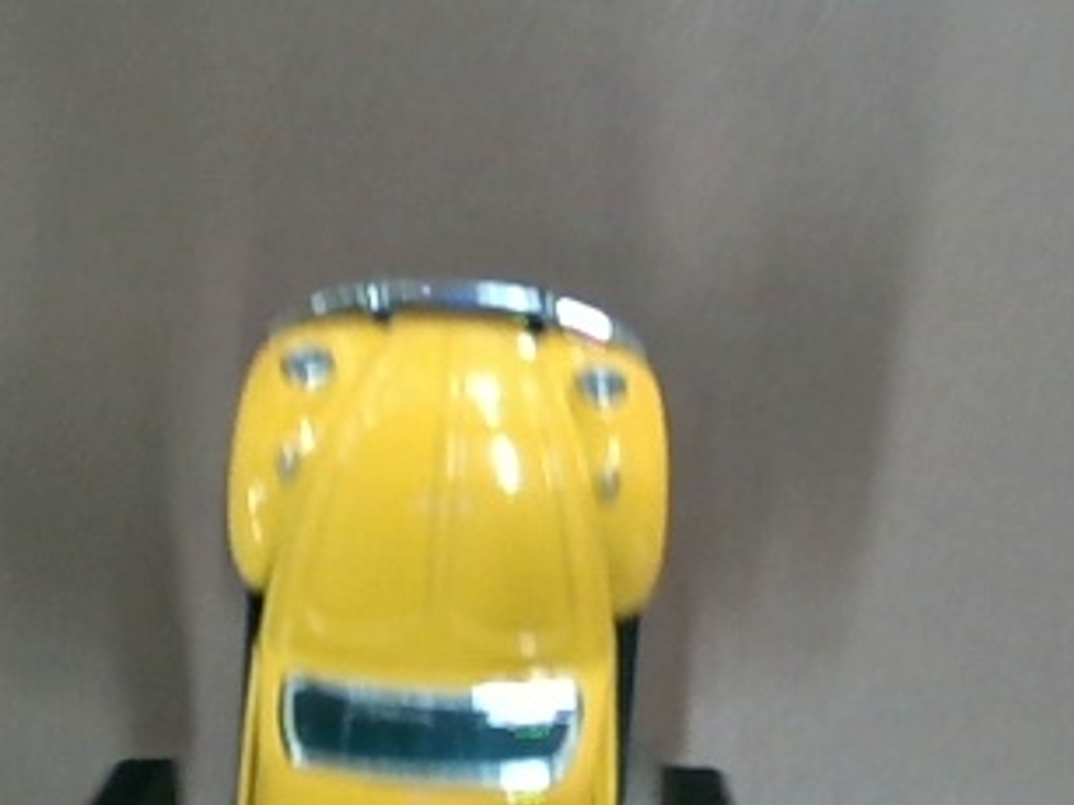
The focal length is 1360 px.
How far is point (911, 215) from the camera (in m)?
0.154
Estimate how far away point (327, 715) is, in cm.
12.9
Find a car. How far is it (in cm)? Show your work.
Location: (442, 722)
Edge pixels: (241, 724), (623, 732)
Apparent span = √((623 - 241)² + (732 - 724)²) = 382 px
Physical span ≈ 3.8 cm
Depth = focal length × physical span / apparent span = 1360 × 3.8 / 382 = 13.5 cm
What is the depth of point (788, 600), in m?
0.161
